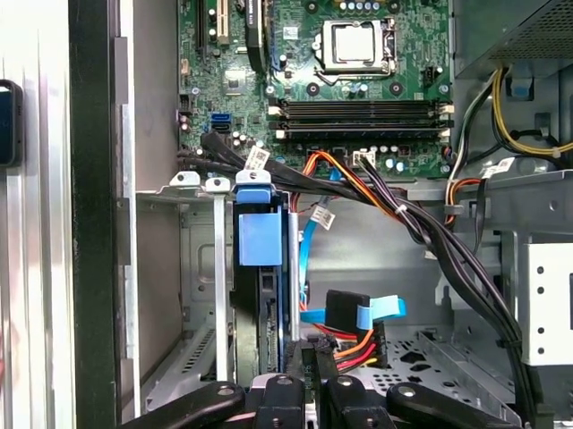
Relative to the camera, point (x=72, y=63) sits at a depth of 16 centimetres.
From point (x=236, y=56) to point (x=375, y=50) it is 12 centimetres.
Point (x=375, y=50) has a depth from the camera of 32 centimetres.
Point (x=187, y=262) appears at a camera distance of 33 centimetres.
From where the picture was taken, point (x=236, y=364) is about 18 centimetres away.
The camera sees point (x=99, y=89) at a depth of 16 centimetres.
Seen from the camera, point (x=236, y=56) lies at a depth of 32 centimetres.
